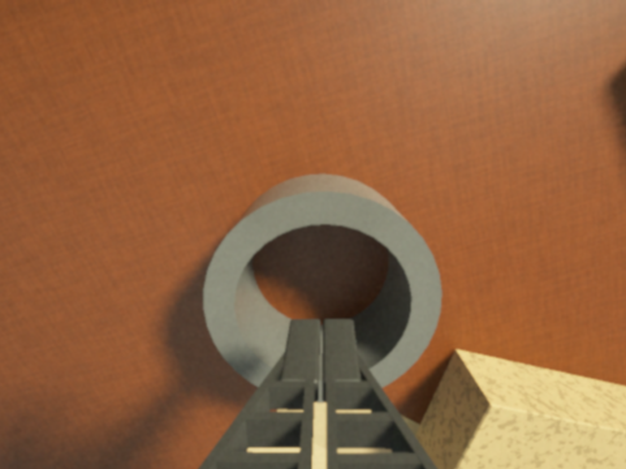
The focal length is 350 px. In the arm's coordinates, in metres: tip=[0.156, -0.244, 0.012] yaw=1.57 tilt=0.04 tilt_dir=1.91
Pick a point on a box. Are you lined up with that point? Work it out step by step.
Box: pixel (539, 434)
Spot straight below the gripper: (317, 244)
Error right in the picture ≈ 0.113 m
Error up in the picture ≈ -0.090 m
Picture right, in the arm's axes = (cos(yaw), sin(yaw)) = (cos(1.57), sin(1.57)) = (0.001, 1.000)
Picture up, in the arm's axes = (-sin(yaw), cos(yaw)) = (-1.000, 0.001)
Move = error right * picture right + error up * picture up = 0.113 * (0.001, 1.000) + (-0.090) * (-1.000, 0.001) = (0.090, 0.113) m
New position = tip + move = (0.156, -0.244) + (0.090, 0.113) = (0.246, -0.131) m
Distance to move = sqrt(0.090^2 + 0.113^2) = 0.144 m
Lined up (within 0.02 m)? 0.144 >= 0.02, so no
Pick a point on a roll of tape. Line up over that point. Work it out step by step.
Roll of tape: pixel (376, 326)
Spot straight below the gripper: (317, 244)
Error right in the picture ≈ 0.030 m
Error up in the picture ≈ -0.038 m
Picture right, in the arm's axes = (cos(yaw), sin(yaw)) = (cos(1.57), sin(1.57)) = (0.001, 1.000)
Picture up, in the arm's axes = (-sin(yaw), cos(yaw)) = (-1.000, 0.001)
Move = error right * picture right + error up * picture up = 0.030 * (0.001, 1.000) + (-0.038) * (-1.000, 0.001) = (0.038, 0.030) m
New position = tip + move = (0.156, -0.244) + (0.038, 0.030) = (0.194, -0.214) m
Distance to move = sqrt(0.038^2 + 0.030^2) = 0.048 m
Lined up already (within 0.02 m)? 0.048 >= 0.02, so no
